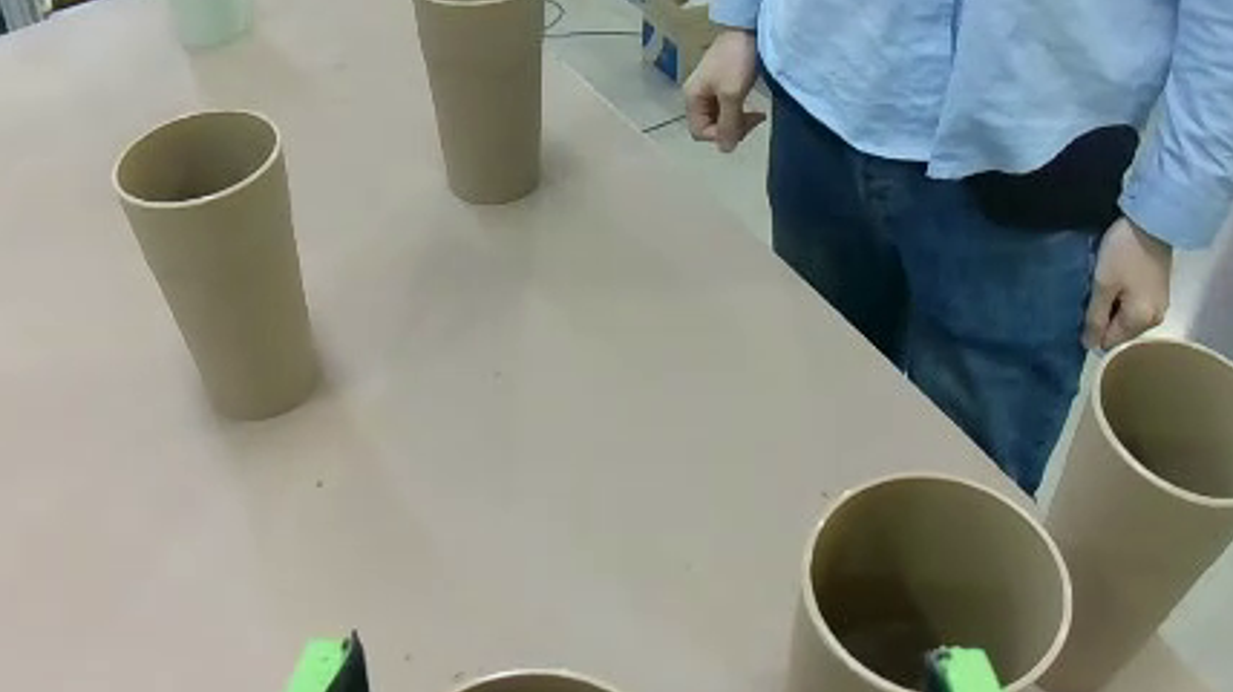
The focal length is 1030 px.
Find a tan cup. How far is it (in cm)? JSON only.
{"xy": [234, 214], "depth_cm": 47.4}
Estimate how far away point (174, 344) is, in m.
0.627
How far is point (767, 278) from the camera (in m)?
0.659
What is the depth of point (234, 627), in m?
0.477
